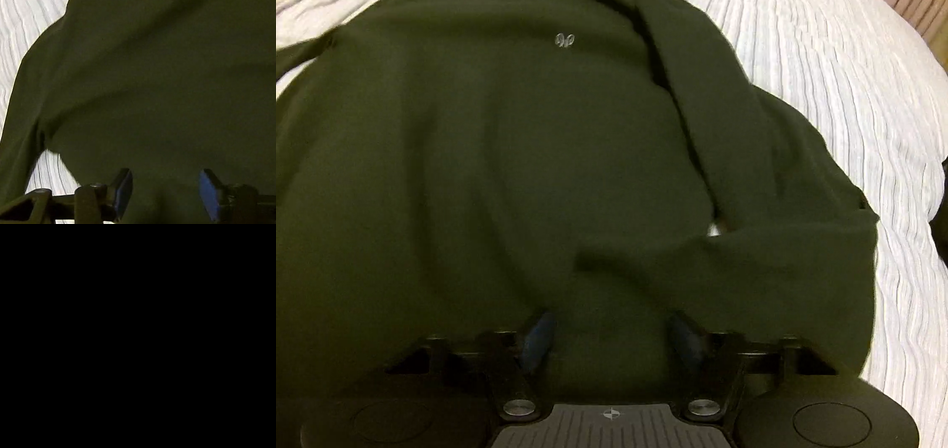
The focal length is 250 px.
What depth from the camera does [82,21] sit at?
36.9 centimetres

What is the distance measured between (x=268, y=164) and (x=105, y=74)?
0.218 m

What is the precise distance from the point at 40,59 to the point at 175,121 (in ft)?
0.833

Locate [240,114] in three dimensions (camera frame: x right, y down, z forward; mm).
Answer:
(103, 2, 239)

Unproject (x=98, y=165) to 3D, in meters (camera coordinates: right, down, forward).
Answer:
(-0.046, 0.059, 0.278)

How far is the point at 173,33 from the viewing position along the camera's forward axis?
0.299 metres

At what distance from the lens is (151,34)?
0.311 meters

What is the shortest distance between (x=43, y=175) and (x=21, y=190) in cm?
4.7

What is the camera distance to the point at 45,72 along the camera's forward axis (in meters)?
0.368

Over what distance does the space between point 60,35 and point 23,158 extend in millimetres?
198

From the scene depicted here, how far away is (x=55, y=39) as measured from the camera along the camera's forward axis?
38.3cm

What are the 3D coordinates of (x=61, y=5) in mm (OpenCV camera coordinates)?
(-149, -199, 430)

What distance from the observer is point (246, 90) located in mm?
243

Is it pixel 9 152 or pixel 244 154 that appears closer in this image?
pixel 244 154

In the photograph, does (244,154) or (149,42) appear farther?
(149,42)

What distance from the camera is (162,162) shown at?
9.97 inches

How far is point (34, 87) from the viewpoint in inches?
14.61

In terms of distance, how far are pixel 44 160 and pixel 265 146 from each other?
0.886 feet

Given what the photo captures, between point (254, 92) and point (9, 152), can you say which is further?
point (9, 152)

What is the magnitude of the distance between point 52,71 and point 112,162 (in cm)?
17.8

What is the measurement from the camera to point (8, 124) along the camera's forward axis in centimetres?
37.4
